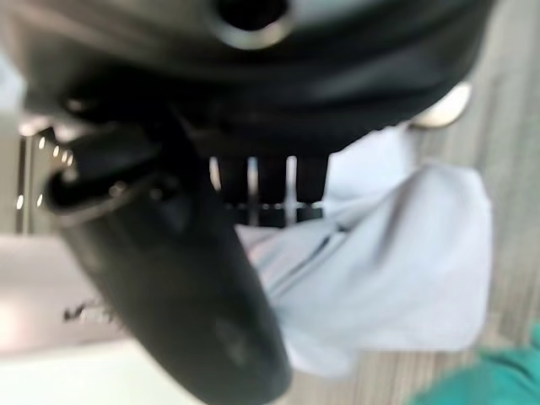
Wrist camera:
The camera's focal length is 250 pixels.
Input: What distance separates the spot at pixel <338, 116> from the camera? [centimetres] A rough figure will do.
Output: about 6 centimetres
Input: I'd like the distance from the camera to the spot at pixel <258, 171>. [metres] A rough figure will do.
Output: about 0.10 metres
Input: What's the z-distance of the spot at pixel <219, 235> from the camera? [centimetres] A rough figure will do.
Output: about 7 centimetres
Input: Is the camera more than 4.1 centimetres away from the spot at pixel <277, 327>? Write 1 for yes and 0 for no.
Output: 1
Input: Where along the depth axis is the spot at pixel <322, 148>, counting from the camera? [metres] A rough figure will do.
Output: about 0.08 metres
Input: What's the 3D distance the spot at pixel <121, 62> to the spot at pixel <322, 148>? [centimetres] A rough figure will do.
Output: about 5 centimetres
